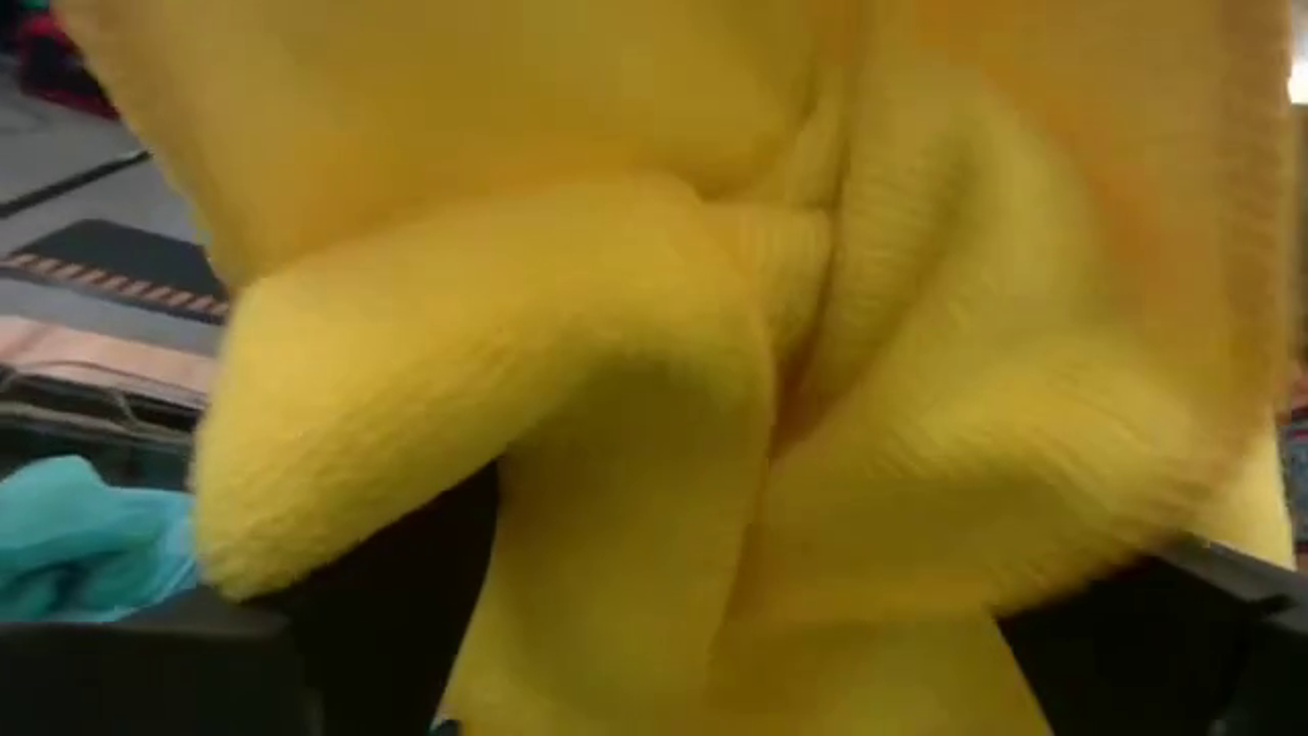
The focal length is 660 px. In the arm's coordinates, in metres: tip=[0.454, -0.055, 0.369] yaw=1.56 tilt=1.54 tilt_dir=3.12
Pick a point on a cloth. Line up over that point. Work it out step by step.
Cloth: at (97, 559)
Spot straight below the gripper: below the picture
Error right in the picture ≈ -0.249 m
Error up in the picture ≈ 0.207 m
Picture right, in the arm's axes = (cos(yaw), sin(yaw)) = (cos(1.56), sin(1.56)) = (0.011, 1.000)
Picture up, in the arm's axes = (-sin(yaw), cos(yaw)) = (-1.000, 0.011)
Move = error right × picture right + error up × picture up = -0.249 × (0.011, 1.000) + 0.207 × (-1.000, 0.011) = (-0.210, -0.247) m
Target = tip + move = (0.454, -0.055) + (-0.210, -0.247) = (0.244, -0.302) m
Length of the move = √((-0.210)² + (-0.247)²) = 0.324 m
Lined up before the move (within 0.02 m)? 0.324 ≥ 0.02, so no
